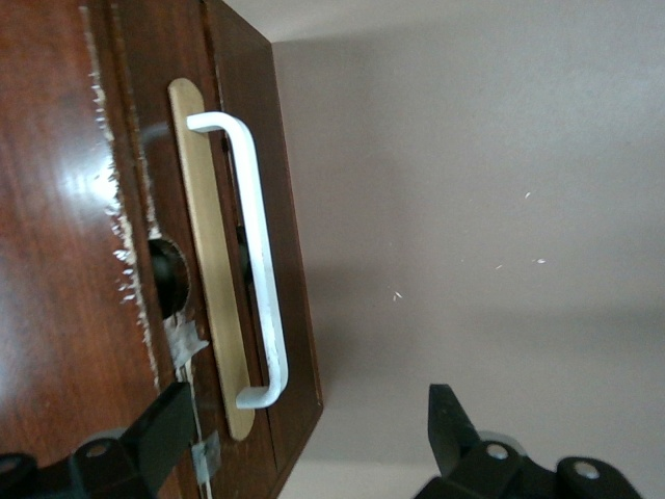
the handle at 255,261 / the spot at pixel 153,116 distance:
9.0 cm
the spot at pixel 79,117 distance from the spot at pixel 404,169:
24.4 cm
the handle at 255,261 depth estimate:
22.5 cm
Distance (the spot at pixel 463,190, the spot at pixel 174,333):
25.0 cm
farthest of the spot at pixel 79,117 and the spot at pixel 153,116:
The spot at pixel 153,116
